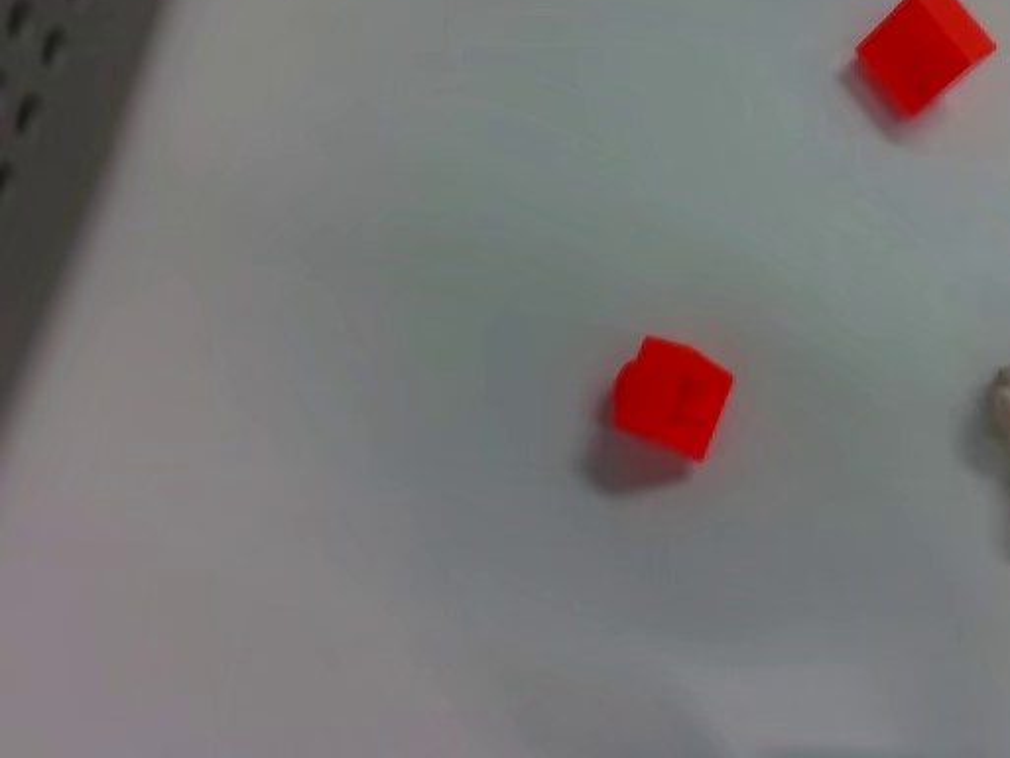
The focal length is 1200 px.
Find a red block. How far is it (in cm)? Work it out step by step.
Pixel: (930, 40)
Edge pixels: (876, 85), (966, 10)
Span in pixels = √((966 − 876)² + (85 − 10)²) = 117 px
Physical span ≈ 1.8 cm
Depth = focal length × physical span ÷ span in pixels = 1200 × 1.8 ÷ 117 = 18.5 cm
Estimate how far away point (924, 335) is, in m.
0.201
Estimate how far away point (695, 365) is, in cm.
18.6
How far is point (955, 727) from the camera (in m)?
0.190
